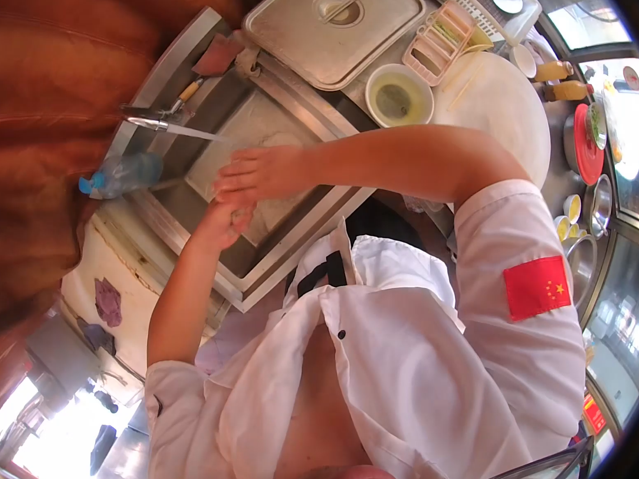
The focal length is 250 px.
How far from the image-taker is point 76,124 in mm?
355

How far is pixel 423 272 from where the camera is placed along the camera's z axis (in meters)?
0.47

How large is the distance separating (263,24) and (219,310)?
780mm

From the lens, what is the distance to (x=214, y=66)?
0.47m

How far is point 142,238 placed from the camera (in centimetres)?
63.8

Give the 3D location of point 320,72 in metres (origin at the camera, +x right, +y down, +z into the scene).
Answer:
(0.009, -0.347, 0.443)

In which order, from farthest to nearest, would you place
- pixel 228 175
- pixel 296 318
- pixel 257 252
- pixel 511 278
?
pixel 257 252 → pixel 228 175 → pixel 296 318 → pixel 511 278

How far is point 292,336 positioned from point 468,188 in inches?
9.17

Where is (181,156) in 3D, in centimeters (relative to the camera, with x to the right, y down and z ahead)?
(-49.8, -29.9, 78.0)

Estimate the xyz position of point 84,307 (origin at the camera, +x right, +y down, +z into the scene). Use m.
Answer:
(-0.864, 0.275, 0.607)

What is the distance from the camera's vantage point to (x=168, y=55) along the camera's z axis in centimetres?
36.5

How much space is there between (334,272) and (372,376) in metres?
0.28

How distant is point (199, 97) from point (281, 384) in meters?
0.66

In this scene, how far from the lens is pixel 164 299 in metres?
0.37

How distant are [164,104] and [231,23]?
0.30 metres

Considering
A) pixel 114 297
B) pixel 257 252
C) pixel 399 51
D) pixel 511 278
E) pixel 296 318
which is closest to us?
pixel 511 278

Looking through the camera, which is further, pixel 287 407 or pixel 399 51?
pixel 399 51

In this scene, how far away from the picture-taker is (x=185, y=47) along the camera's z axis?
1.231 feet

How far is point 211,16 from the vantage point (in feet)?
1.14

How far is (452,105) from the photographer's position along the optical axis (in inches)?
19.01

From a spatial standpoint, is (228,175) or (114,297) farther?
(114,297)

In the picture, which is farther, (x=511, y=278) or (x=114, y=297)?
(x=114, y=297)

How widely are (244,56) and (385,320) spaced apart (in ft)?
2.06
